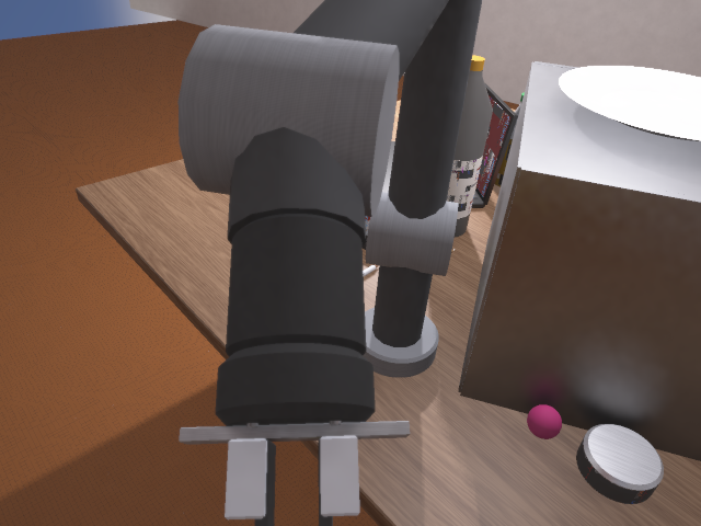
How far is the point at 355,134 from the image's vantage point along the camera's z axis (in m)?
0.25

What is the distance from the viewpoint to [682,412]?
2.026 ft

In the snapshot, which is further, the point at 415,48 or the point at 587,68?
the point at 587,68

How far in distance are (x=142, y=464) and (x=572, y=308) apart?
44.53 inches

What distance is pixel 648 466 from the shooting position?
0.60 m

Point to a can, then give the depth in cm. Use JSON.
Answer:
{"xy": [619, 464], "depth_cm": 59.8}

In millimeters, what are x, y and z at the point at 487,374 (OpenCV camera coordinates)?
(169, 137, 673)

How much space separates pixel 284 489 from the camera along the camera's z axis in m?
1.29

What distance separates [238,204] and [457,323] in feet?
2.02

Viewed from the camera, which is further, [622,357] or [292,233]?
[622,357]

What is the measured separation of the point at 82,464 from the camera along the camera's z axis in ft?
4.30

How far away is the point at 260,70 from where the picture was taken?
255mm

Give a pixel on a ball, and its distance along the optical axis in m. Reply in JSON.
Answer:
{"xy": [544, 422], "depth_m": 0.638}

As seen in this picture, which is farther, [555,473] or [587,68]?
[587,68]

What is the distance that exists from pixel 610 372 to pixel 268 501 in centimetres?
51.6

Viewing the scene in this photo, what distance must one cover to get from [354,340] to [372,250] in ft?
1.31

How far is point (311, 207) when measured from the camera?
240 millimetres

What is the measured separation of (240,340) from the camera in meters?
0.23

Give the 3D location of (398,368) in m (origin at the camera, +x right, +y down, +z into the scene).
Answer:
(0.062, 0.137, 0.710)
